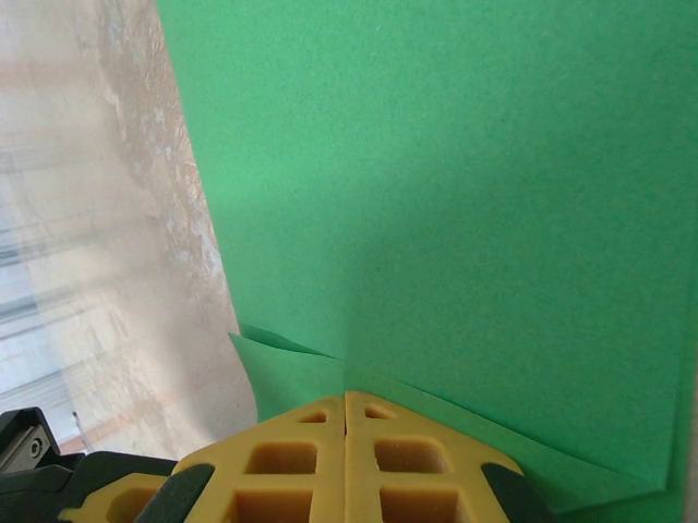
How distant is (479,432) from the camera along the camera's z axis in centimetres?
7.0

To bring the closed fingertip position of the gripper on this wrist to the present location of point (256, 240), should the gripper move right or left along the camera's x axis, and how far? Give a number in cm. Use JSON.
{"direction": "left", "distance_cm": 2.1}

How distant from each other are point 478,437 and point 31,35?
0.24 meters

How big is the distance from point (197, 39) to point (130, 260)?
0.391 feet

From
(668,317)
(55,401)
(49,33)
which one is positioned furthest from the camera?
(55,401)

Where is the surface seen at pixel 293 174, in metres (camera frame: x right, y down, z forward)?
(-0.010, -0.016, 0.083)

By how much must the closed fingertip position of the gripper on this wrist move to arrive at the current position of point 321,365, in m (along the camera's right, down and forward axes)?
(-0.006, -0.010, 0.002)

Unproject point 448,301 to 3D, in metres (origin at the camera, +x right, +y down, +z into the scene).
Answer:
(0.016, 0.007, 0.066)

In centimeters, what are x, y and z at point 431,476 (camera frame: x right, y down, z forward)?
(1.2, 3.1, 6.1)

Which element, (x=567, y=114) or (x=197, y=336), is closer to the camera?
(x=567, y=114)

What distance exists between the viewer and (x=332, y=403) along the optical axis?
0.09m

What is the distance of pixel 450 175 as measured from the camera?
59 mm

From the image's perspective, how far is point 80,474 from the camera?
0.11 metres

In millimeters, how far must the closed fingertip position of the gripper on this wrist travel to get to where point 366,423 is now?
18

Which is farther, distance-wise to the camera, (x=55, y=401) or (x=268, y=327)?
(x=55, y=401)

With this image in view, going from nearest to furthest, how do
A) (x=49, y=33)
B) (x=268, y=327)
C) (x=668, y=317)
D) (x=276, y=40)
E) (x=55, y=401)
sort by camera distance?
(x=668, y=317) < (x=276, y=40) < (x=268, y=327) < (x=49, y=33) < (x=55, y=401)

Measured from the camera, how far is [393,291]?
0.07 m

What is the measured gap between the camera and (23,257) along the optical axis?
504 mm

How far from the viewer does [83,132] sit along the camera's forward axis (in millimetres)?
178

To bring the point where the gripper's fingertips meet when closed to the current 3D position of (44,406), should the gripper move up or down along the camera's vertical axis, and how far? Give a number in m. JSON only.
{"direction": "down", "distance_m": 0.175}

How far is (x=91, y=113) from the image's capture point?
0.16 m

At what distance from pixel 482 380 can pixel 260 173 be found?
0.06 m

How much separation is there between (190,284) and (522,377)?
11.1 centimetres

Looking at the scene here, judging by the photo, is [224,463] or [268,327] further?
[268,327]

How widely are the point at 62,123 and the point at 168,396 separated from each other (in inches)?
5.39

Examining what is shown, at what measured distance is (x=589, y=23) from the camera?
1.71 inches

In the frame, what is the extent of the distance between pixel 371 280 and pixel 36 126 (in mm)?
256
